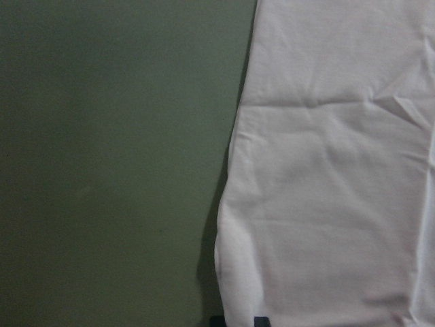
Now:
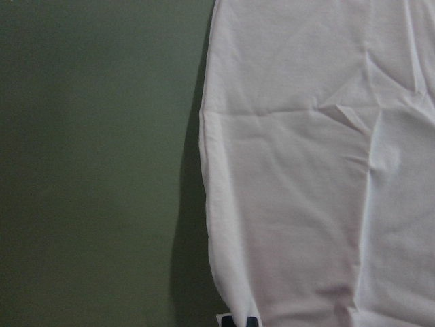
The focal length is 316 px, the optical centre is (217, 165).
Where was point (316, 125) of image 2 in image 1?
[371, 118]
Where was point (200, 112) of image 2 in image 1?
[245, 103]
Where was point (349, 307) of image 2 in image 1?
[404, 318]
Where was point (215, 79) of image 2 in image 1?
[262, 68]
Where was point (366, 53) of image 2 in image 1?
[426, 40]
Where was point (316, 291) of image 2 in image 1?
[369, 299]
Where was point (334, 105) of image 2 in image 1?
[391, 96]
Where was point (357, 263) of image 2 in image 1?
[415, 271]
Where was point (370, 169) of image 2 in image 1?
[430, 168]
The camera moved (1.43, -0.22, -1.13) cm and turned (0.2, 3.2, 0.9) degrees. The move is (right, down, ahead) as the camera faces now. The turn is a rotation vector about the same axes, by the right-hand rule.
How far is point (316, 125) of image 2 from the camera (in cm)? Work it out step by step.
Same point in image 1: (371, 118)
Lens distortion: small
Without the rotation = (371, 118) rotated by (-0.2, -3.2, -0.9) degrees = (349, 118)
Disparity in x = 349 − 316 = 33 px
Pixels from centre = 349 − 217 = 132 px
Depth = (focal length × move right − pixels from centre × move ahead) ÷ disparity = (316 × 1.43 − 132 × (-1.13)) ÷ 33 = (451.88 − (-149.16)) ÷ 33 = 601.04 ÷ 33 = 18.2 cm
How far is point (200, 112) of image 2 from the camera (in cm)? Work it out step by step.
Same point in image 1: (245, 103)
Lens distortion: small
Without the rotation = (245, 103) rotated by (-0.2, -3.2, -0.9) degrees = (226, 104)
Disparity in x = 226 − 200 = 26 px
Pixels from centre = 226 − 217 = 9 px
Depth = (focal length × move right − pixels from centre × move ahead) ÷ disparity = (316 × 1.43 − 9 × (-1.13)) ÷ 26 = (451.88 − (-10.17)) ÷ 26 = 462.05 ÷ 26 = 17.8 cm
